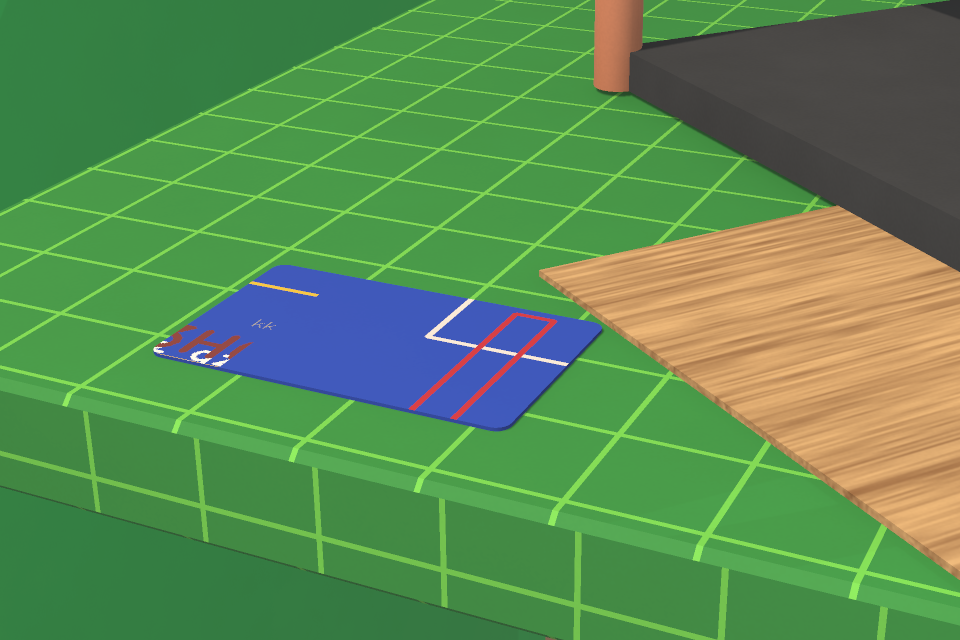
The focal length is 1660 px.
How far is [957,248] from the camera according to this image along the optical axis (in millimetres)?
392

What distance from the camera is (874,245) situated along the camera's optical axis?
409 millimetres

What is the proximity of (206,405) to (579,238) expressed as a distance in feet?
0.394

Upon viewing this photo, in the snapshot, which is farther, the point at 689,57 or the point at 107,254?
the point at 689,57

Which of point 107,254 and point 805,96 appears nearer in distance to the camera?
point 107,254

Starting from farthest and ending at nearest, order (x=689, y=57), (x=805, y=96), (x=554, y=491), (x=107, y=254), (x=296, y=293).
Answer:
(x=689, y=57), (x=805, y=96), (x=107, y=254), (x=296, y=293), (x=554, y=491)

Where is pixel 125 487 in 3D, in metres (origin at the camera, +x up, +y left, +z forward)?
(-0.035, 0.074, 0.346)

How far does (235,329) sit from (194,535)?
0.051 metres

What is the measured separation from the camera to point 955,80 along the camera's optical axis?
49.0 cm

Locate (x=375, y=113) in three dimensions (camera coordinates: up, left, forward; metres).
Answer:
(0.064, 0.032, 0.515)

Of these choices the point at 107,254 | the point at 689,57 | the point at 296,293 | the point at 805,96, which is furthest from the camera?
the point at 689,57

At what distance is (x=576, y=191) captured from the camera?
45.0cm

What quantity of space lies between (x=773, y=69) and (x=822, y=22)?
0.059 m

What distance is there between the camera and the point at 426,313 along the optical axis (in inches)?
14.87

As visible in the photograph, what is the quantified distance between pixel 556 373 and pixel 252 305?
7.8cm

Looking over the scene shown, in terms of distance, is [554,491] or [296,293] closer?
[554,491]

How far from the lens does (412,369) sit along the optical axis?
352 millimetres

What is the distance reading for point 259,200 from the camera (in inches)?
17.60

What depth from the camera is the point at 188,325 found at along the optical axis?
37.3cm

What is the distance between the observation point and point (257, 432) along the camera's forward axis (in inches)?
12.97

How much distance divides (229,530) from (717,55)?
0.829 ft

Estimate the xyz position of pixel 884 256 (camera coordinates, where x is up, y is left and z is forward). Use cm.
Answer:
(1.5, -9.8, 40.2)

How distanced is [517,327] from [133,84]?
37.1cm
